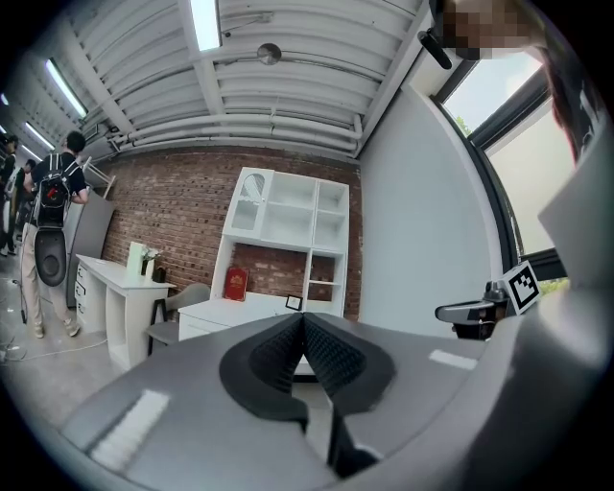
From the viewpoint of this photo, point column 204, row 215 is 54 in away.
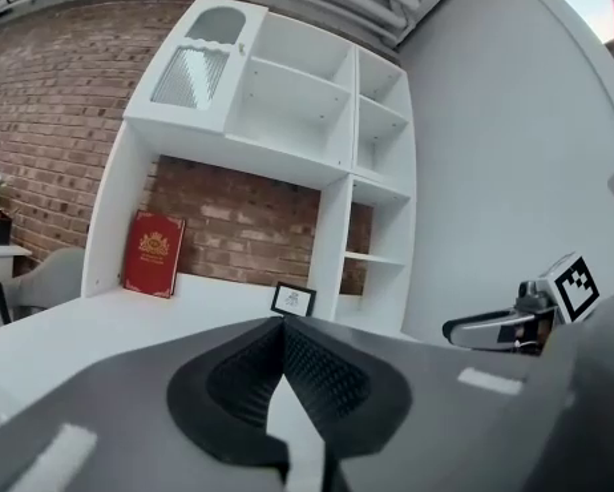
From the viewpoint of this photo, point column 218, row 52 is 17 in away.
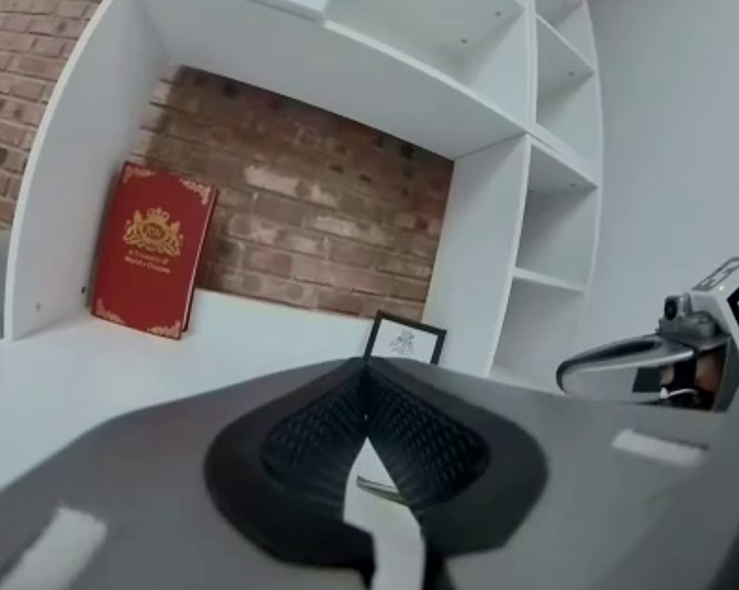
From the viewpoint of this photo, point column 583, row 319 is 22 in away.
